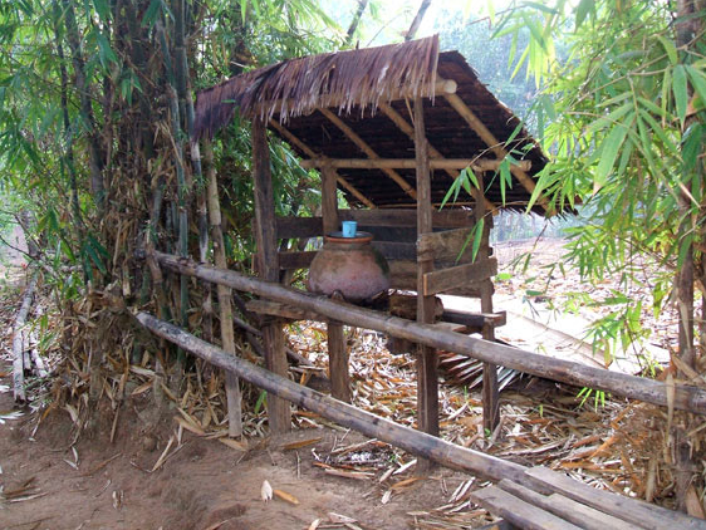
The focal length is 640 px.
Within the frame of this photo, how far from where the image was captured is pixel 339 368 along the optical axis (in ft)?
15.1

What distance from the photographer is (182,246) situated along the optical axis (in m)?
4.35

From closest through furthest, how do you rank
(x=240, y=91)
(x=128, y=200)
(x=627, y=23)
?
1. (x=627, y=23)
2. (x=240, y=91)
3. (x=128, y=200)

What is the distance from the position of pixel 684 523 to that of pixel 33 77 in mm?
4207

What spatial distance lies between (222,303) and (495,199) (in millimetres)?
2024

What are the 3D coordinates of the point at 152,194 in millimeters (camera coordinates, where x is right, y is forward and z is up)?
(-1386, 4381, 491)

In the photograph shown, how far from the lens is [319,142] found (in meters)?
4.44

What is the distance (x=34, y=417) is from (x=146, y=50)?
2.93 metres

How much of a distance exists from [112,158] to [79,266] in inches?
35.6

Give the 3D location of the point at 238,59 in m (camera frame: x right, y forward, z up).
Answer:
(-0.87, 4.80, 1.56)

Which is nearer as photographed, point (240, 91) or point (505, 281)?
point (240, 91)

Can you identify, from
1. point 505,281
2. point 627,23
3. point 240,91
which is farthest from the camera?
point 505,281

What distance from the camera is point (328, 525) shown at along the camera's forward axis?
120 inches

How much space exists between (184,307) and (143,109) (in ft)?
4.55

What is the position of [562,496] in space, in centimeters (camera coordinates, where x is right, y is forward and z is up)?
(71, 217, -79)

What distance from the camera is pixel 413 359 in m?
6.20

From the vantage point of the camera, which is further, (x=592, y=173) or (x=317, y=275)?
(x=317, y=275)

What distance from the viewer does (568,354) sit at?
17.5 ft

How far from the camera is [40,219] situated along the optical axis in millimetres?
4950

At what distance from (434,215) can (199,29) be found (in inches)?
81.3

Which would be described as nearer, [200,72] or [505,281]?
[200,72]

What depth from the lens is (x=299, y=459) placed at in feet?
12.6

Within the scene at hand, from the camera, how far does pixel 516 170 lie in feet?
11.8
